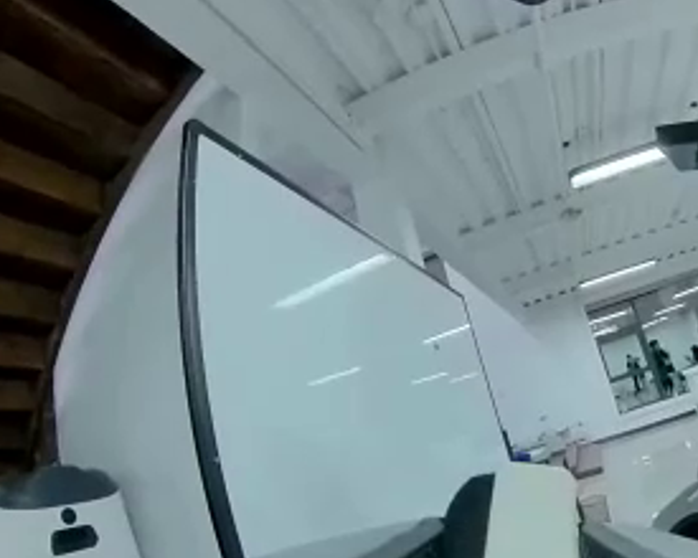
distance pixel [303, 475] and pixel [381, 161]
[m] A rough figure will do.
1.9

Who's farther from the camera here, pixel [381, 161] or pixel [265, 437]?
pixel [381, 161]

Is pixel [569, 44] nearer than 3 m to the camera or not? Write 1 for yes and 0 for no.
1

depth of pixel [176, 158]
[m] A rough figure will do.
1.7

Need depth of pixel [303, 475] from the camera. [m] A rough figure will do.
0.5

